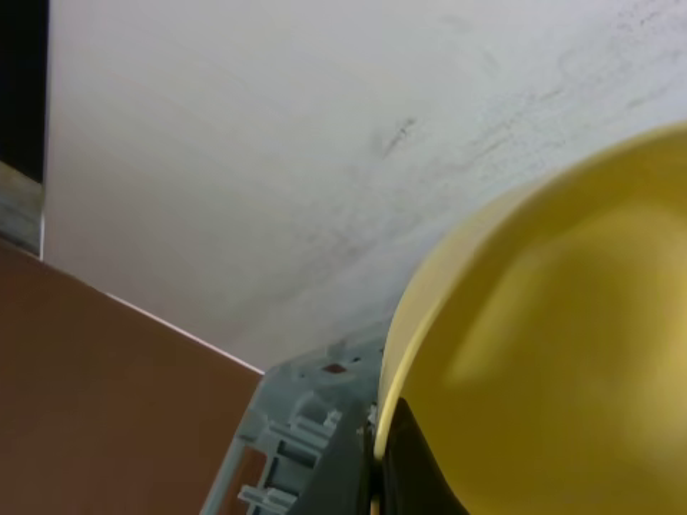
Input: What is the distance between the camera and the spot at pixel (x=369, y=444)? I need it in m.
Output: It's roughly 0.074 m from the lens.
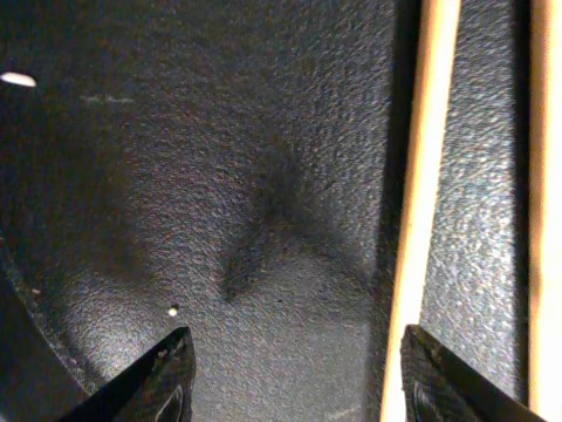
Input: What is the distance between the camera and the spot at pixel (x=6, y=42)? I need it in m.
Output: It's roughly 0.087 m from the lens.
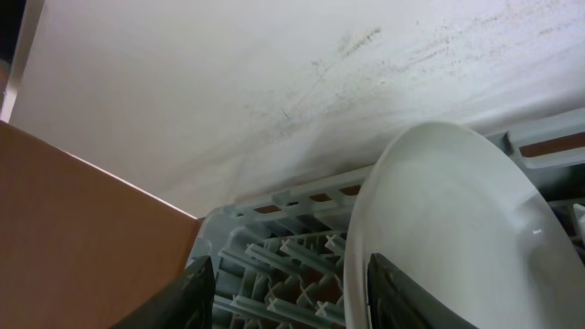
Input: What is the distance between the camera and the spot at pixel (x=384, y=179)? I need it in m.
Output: It's roughly 0.134 m from the lens.
